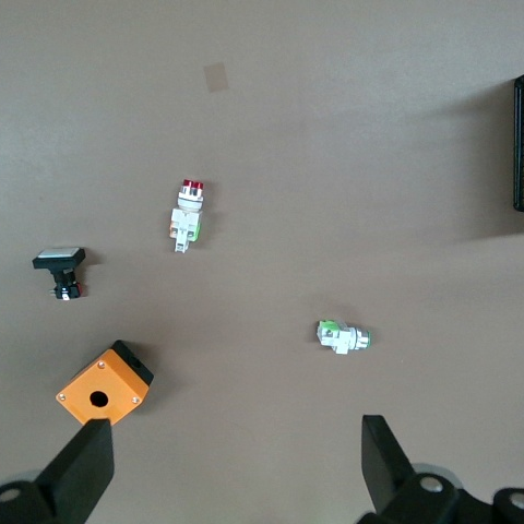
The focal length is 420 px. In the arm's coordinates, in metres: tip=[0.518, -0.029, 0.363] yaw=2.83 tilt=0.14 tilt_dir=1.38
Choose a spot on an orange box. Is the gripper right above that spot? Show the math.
Orange box: pixel (111, 386)
Spot straight below the gripper: (252, 248)
Error right in the image ≈ -0.166 m
Error up in the image ≈ -0.146 m
Image right, in the arm's axes = (cos(yaw), sin(yaw)) = (cos(2.83), sin(2.83)) = (-0.952, 0.307)
Image up, in the arm's axes = (-sin(yaw), cos(yaw)) = (-0.307, -0.952)
Move = error right * image right + error up * image up = -0.166 * (-0.952, 0.307) + (-0.146) * (-0.307, -0.952) = (0.203, 0.088) m
Target = tip + move = (0.518, -0.029) + (0.203, 0.088) = (0.721, 0.059) m
Length of the move = sqrt(0.203^2 + 0.088^2) = 0.221 m
Lined up (within 0.02 m)? 0.221 >= 0.02, so no
